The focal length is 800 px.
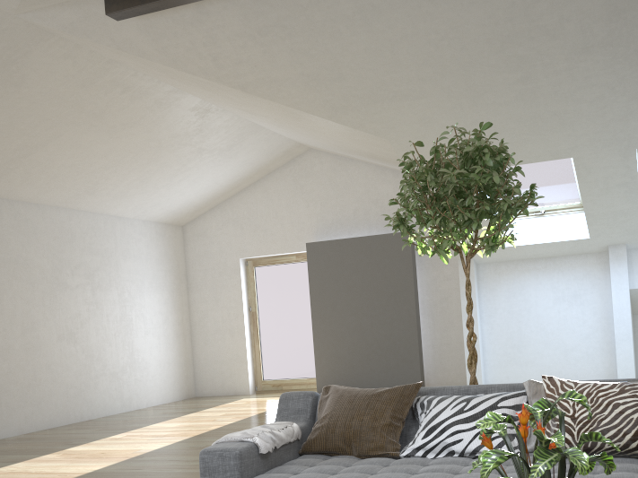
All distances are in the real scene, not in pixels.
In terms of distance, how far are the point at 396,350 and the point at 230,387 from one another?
2.96 meters

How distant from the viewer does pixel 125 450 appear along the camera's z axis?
23.8 feet

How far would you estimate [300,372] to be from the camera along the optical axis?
12329mm

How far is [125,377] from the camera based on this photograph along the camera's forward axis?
36.7ft

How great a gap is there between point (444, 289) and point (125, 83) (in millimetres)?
5272

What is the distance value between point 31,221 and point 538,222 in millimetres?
6170

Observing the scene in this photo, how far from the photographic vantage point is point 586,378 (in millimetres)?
9680

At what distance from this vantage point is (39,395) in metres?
9.62

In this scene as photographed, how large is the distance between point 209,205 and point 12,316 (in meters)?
4.06

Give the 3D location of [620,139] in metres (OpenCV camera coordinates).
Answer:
(2.85, -0.94, 7.58)

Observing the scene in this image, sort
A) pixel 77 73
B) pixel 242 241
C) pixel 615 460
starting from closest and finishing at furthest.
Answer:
1. pixel 615 460
2. pixel 77 73
3. pixel 242 241

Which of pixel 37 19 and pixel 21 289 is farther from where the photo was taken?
pixel 21 289

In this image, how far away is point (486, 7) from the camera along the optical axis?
620 cm

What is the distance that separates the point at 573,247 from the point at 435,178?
6077 mm

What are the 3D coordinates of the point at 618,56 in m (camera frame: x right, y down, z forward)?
(2.42, -1.47, 6.55)

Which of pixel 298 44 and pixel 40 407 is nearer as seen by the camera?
pixel 298 44

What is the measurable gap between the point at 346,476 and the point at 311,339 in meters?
9.20

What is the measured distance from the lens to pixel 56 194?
1005 cm

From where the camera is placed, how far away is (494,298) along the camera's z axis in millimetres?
10199

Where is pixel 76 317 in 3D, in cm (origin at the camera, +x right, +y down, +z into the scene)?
(-314, 102, 1043)

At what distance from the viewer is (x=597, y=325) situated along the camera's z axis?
9.68 meters

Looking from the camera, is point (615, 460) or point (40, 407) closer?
point (615, 460)

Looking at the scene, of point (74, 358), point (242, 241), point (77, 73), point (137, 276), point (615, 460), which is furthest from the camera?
point (242, 241)
